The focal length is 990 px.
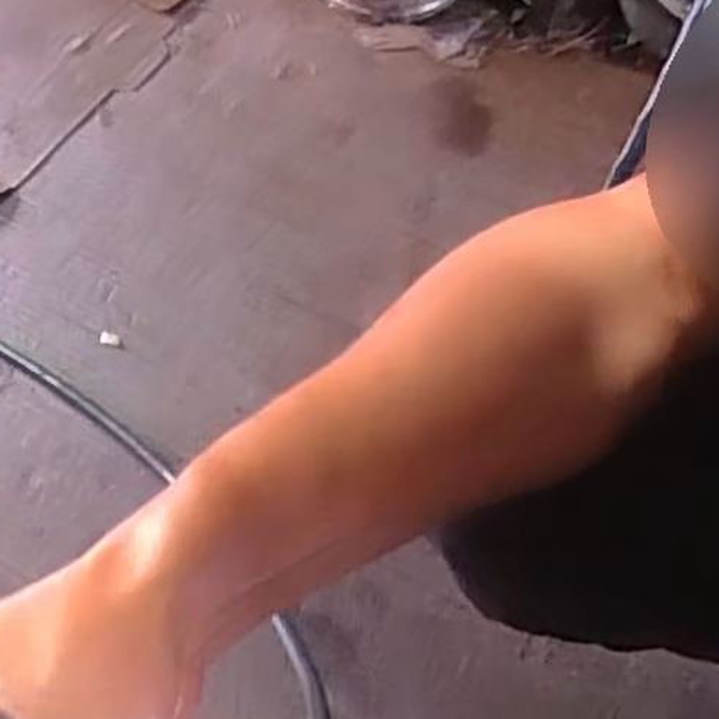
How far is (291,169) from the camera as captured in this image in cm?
95.4

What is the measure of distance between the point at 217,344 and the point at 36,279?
6.92 inches

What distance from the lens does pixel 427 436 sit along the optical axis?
13.21 inches

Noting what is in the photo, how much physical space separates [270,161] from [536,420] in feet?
2.12

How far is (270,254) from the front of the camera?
90.9 centimetres

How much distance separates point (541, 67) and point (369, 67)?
6.78 inches

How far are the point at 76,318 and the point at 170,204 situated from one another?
5.77 inches

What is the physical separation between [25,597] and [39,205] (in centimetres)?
72.0

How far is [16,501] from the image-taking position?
2.671ft

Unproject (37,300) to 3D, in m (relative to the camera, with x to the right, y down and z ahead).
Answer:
(-0.289, -0.054, 0.875)

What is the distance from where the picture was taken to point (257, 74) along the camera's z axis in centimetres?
98.8

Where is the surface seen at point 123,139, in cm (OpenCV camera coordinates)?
(-23.2, -21.6, 95.6)

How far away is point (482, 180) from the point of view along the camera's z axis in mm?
967

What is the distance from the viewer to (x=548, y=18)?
102.7 cm

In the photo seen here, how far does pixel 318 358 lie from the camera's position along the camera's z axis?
2.969ft

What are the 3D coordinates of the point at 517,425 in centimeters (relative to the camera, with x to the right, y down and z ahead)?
(5.7, 2.4, 36.5)

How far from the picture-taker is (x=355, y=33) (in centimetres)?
100.2
